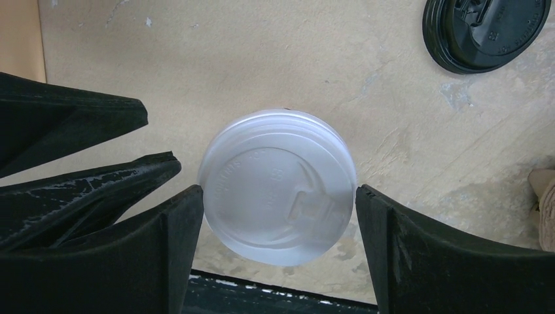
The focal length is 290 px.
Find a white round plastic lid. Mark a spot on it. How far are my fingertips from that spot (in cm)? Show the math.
Where the fingertips would meet: pixel (279, 190), depth ≈ 15.0 cm
White round plastic lid: pixel (278, 174), depth ≈ 14.1 cm
Ahead = object depth - fingertip depth = 14.1 - 15.0 = -0.9 cm
Right of the fingertips ≈ -0.1 cm
Down from the fingertips ≈ -0.9 cm
Distance = √(ahead² + right² + down²) = √((-0.9)² + (-0.1)² + (-0.9)²) = 1.3 cm
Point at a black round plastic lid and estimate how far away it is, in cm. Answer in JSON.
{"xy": [480, 32], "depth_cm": 21.6}
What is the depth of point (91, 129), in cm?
11.6
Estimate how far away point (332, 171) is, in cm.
14.0
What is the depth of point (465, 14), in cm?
21.0
